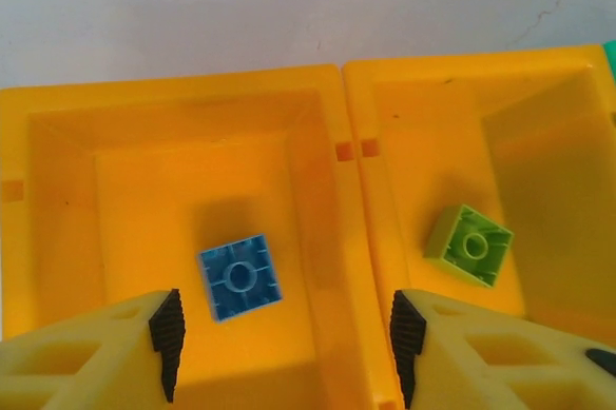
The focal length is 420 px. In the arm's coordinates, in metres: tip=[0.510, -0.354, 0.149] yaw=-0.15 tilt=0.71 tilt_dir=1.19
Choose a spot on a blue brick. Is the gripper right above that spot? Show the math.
Blue brick: pixel (242, 277)
Spot straight below the gripper: (245, 285)
Error right in the picture ≈ -0.001 m
Error up in the picture ≈ 0.003 m
Picture right, in the arm's axes = (cos(yaw), sin(yaw)) = (cos(-0.15), sin(-0.15)) = (0.989, -0.149)
Picture up, in the arm's axes = (-sin(yaw), cos(yaw)) = (0.149, 0.989)
Move = error right · picture right + error up · picture up = -0.001 · (0.989, -0.149) + 0.003 · (0.149, 0.989) = (-0.001, 0.003) m
Target = tip + move = (0.510, -0.354) + (-0.001, 0.003) = (0.509, -0.351) m
Length of the move = √((-0.001)² + 0.003²) = 0.003 m
Lined up (within 0.02 m)? 0.003 < 0.02, so yes
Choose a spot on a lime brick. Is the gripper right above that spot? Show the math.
Lime brick: pixel (468, 243)
Spot straight below the gripper: (245, 285)
Error right in the picture ≈ 0.115 m
Error up in the picture ≈ 0.016 m
Picture right, in the arm's axes = (cos(yaw), sin(yaw)) = (cos(-0.15), sin(-0.15)) = (0.989, -0.149)
Picture up, in the arm's axes = (-sin(yaw), cos(yaw)) = (0.149, 0.989)
Move = error right · picture right + error up · picture up = 0.115 · (0.989, -0.149) + 0.016 · (0.149, 0.989) = (0.116, -0.001) m
Target = tip + move = (0.510, -0.354) + (0.116, -0.001) = (0.626, -0.355) m
Length of the move = √(0.116² + (-0.001)²) = 0.116 m
Lined up (within 0.02 m)? 0.116 ≥ 0.02, so no
